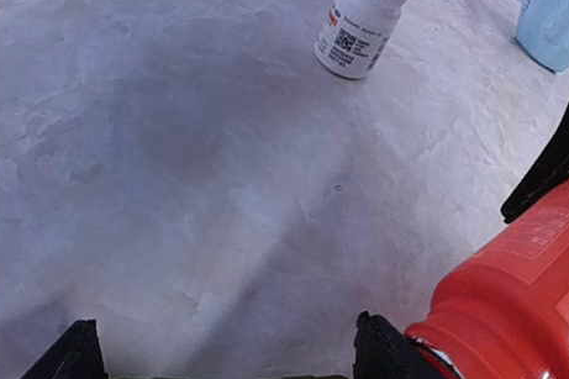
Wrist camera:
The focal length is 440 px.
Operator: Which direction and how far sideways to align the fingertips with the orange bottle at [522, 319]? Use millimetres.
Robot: Right by 54 millimeters.
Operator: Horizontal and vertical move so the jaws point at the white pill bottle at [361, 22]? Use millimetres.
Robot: Right by 63 millimeters / up by 45 millimeters.
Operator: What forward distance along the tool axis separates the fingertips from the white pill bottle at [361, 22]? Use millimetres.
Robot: 130 millimeters.
